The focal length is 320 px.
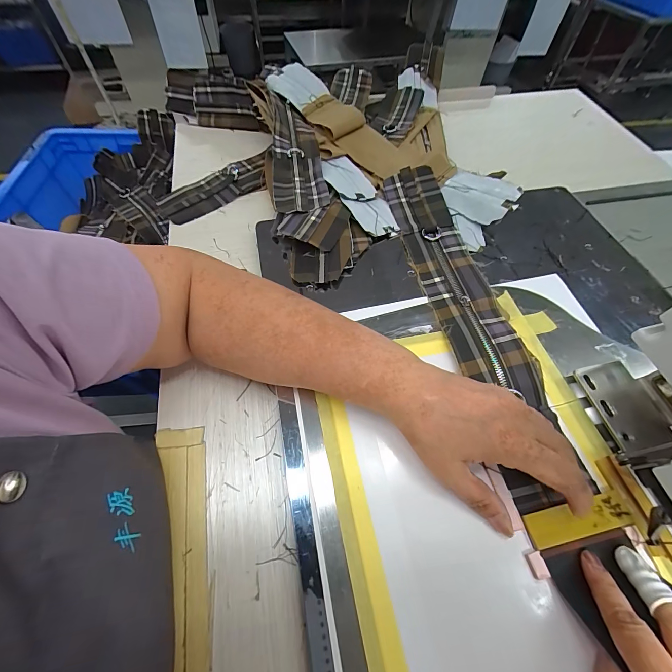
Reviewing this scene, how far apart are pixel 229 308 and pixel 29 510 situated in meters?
0.17

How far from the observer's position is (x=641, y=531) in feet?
0.78

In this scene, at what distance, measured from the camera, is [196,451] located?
0.938 feet

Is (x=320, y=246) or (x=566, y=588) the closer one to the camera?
(x=566, y=588)

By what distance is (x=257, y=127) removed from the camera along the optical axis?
0.53m

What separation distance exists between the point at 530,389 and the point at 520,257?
0.588 feet

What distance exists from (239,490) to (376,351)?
0.539ft

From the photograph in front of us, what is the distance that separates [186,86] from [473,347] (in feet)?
1.96

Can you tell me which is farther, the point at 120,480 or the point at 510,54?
the point at 510,54

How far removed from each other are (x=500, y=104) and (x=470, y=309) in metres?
0.54

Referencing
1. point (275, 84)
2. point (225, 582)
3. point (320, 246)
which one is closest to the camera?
point (225, 582)

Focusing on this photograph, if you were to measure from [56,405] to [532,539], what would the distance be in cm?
34.2

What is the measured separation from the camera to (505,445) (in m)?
0.21

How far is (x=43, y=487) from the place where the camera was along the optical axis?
17.4 cm

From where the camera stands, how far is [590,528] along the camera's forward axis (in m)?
0.24

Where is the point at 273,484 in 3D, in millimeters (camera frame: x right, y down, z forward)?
(-53, 127, 274)

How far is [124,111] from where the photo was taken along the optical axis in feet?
5.82

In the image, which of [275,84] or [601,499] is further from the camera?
[275,84]

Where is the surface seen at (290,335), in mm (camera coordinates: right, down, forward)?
(-37, 0, 258)

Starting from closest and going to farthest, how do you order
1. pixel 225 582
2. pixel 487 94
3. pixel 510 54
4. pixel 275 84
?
pixel 225 582, pixel 275 84, pixel 487 94, pixel 510 54

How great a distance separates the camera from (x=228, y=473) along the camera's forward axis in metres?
0.28

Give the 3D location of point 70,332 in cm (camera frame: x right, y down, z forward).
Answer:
(-15.9, -0.2, 19.2)

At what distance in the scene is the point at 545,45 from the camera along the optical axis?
1803 millimetres
